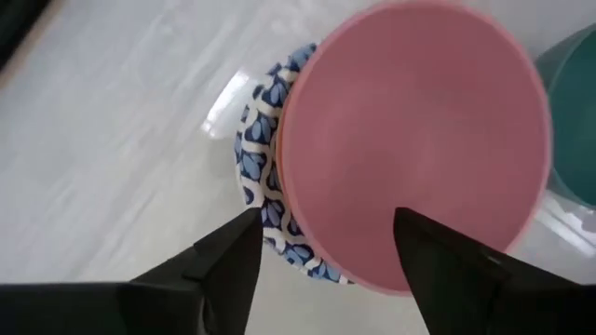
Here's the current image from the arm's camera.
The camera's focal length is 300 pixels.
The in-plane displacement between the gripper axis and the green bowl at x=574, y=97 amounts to 0.238 metres right and 0.026 metres up.
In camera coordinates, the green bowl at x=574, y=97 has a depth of 0.271 metres.
